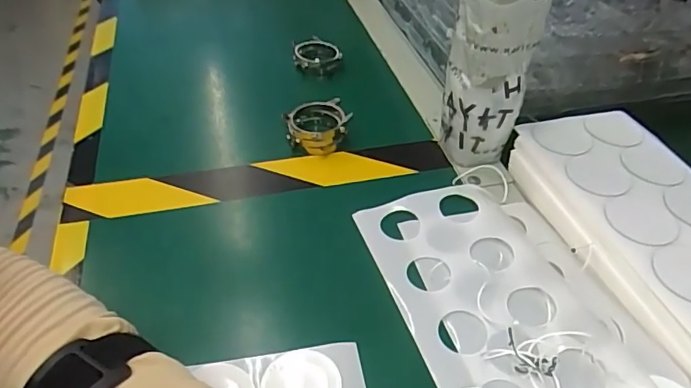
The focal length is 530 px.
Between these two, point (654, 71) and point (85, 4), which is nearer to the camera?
point (654, 71)

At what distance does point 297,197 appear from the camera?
40.2 centimetres

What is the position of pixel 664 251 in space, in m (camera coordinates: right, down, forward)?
(0.197, 0.035, 0.324)

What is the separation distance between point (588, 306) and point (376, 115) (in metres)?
0.37

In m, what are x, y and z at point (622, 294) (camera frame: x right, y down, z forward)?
(0.167, 0.061, 0.318)

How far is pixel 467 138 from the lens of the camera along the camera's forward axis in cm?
41.2

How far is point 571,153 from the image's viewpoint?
0.40 m

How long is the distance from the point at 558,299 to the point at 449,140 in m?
0.16

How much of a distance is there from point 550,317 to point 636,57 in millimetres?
289

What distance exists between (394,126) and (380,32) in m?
0.18

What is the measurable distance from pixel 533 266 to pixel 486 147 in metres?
0.11

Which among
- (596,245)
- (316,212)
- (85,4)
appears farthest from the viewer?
(85,4)

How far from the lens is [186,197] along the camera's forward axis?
0.39 meters

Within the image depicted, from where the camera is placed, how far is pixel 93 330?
248 mm

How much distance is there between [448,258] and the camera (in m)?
0.35

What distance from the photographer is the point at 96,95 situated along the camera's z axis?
0.50m

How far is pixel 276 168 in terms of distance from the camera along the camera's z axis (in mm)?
427

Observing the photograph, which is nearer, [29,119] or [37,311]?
[37,311]

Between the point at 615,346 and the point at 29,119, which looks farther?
the point at 29,119

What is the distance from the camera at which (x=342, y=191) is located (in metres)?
0.41

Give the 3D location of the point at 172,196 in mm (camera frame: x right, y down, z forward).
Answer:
(-128, 2, 390)

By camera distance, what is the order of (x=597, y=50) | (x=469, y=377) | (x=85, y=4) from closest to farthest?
(x=469, y=377) → (x=597, y=50) → (x=85, y=4)

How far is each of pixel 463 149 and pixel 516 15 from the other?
0.380 ft
